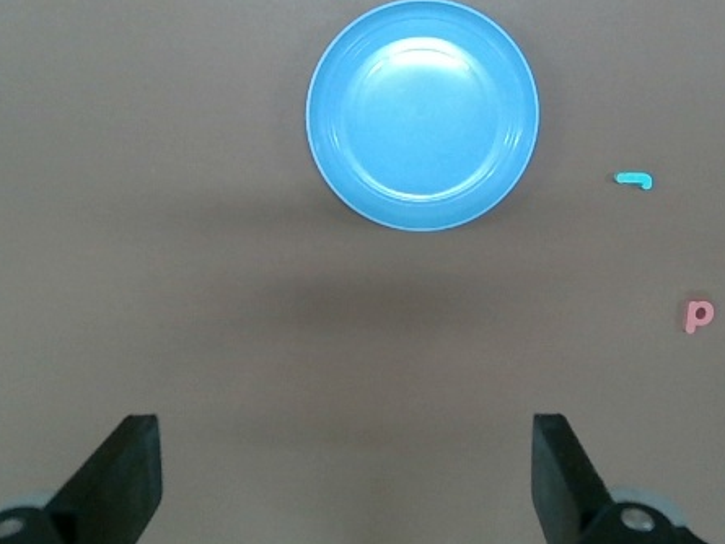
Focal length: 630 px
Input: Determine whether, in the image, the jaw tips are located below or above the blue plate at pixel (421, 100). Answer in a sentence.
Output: In the image, the jaw tips are below the blue plate at pixel (421, 100).
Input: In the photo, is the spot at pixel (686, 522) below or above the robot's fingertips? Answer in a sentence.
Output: In the photo, the spot at pixel (686, 522) is below the robot's fingertips.
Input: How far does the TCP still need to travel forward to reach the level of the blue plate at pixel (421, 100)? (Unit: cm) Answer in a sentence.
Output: The along-axis distance from the fingertips to the blue plate at pixel (421, 100) works out to 39.4 cm.
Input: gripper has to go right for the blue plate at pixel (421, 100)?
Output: yes
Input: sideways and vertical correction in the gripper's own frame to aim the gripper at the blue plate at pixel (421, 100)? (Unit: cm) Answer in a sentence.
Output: To center the blue plate at pixel (421, 100) on the tool axis, the gripper moves 3.8 cm to the right and 10.5 cm up.
